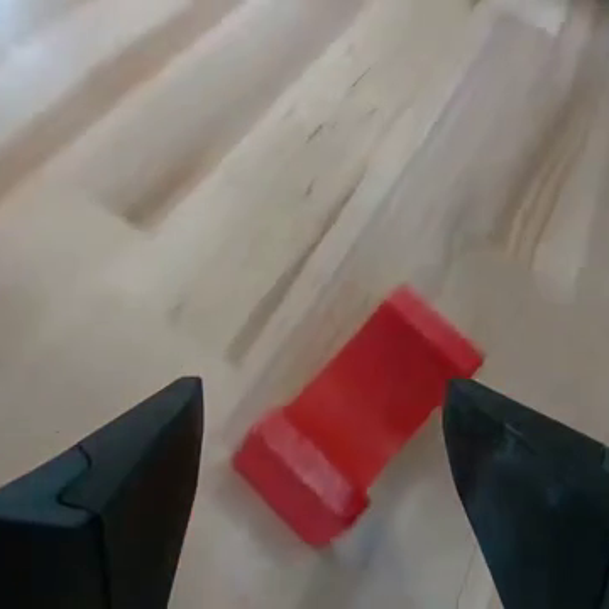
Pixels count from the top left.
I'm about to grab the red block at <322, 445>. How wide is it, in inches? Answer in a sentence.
In reality, the red block at <322, 445> is 1.1in wide.

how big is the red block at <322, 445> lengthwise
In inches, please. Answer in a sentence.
The overall length of the red block at <322, 445> works out to 2.6in.

